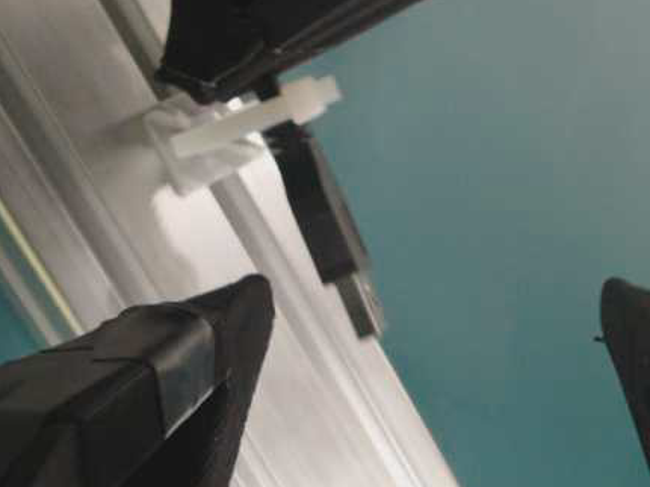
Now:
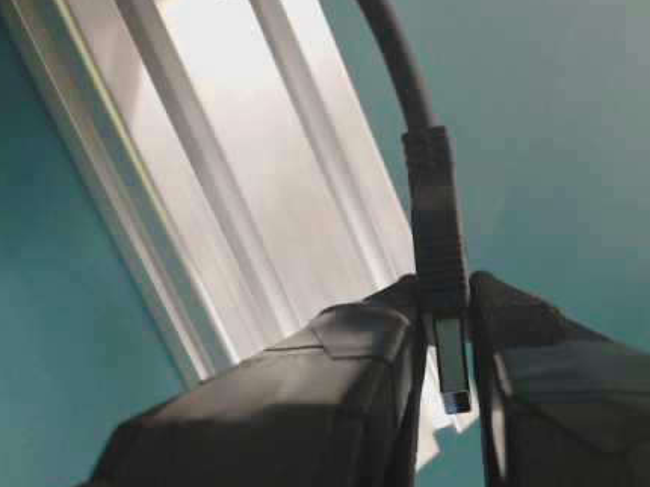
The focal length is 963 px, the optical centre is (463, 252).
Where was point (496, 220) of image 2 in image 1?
[505, 346]
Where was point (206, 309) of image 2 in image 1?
out of view
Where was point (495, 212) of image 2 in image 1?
[502, 338]
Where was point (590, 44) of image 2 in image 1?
[585, 149]
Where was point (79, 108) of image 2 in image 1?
[53, 326]
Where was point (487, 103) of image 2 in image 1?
[482, 230]
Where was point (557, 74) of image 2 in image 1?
[553, 186]
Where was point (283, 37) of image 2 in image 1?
[253, 220]
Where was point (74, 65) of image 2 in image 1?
[42, 290]
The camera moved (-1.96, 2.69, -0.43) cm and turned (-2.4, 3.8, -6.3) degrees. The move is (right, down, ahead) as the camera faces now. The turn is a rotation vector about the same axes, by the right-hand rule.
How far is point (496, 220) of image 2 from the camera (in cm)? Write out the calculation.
Match in image 1: (505, 346)
Lens distortion: small
Without the rotation = (505, 346) rotated by (2.4, -3.8, 6.3) degrees = (433, 306)
Parallax in y = 306 - 220 = 86 px
Pixels from centre = 306 - 252 = 54 px
Depth = (focal length * move down - pixels from centre * move ahead) / parallax = (963 * 2.69 - 54 * (-0.43)) / 86 = (2590.47 - (-23.22)) / 86 = 2613.69 / 86 = 30.4 cm
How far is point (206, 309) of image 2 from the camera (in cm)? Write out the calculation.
Match in image 1: out of view, so can't triangulate
Estimated depth ≈ 20.3 cm
